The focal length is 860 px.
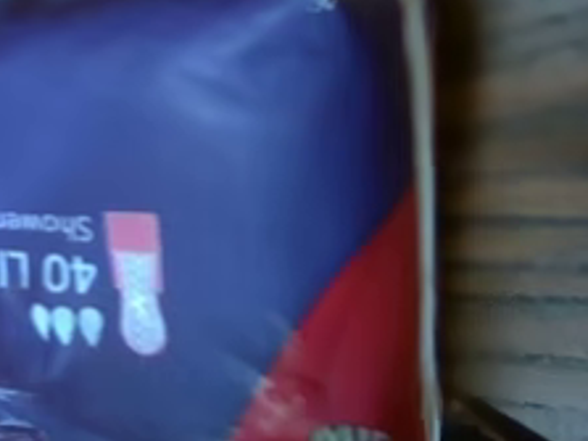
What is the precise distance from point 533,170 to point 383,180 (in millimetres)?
47

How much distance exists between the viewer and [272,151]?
8.7 centimetres

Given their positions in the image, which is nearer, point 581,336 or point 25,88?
point 25,88

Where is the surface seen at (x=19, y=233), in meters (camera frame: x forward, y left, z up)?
(0.096, 0.032, -0.002)

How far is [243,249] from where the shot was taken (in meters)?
0.090

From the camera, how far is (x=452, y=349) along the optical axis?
14.6 centimetres

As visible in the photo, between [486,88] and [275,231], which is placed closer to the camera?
[275,231]

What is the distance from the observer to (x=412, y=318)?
10.1 centimetres

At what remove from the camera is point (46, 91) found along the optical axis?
0.091 metres

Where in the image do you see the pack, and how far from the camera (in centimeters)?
(48, 268), 9.6 centimeters

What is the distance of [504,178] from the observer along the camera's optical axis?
0.134m

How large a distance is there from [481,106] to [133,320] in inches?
2.50

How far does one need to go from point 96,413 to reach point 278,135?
4.1 cm

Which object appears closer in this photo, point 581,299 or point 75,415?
point 75,415

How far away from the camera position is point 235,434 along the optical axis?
0.097 meters

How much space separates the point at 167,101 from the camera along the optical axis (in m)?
0.087

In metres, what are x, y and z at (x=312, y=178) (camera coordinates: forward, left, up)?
(0.088, -0.002, 0.004)
